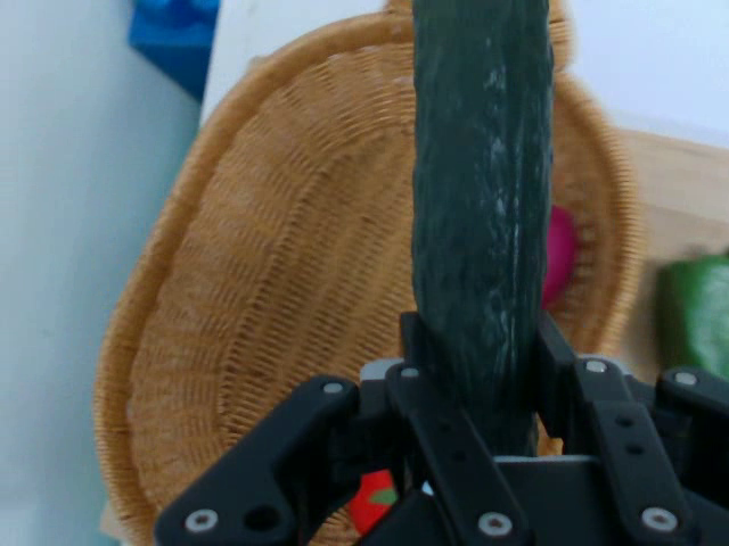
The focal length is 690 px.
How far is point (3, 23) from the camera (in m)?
0.556
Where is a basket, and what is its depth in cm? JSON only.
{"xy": [252, 296], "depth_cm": 46.1}
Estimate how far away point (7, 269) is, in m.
0.571
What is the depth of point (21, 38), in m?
0.573
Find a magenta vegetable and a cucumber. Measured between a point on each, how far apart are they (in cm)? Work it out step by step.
Magenta vegetable: pixel (558, 256), depth ≈ 38.8 cm
Cucumber: pixel (484, 205), depth ≈ 16.4 cm
Gap in the image plane ≈ 8.1 cm
Depth gap = 38.8 - 16.4 = 22.4 cm
Total distance = sqrt(gap in the image plane^2 + depth gap^2) = sqrt(8.1^2 + 22.4^2) = 23.8 cm
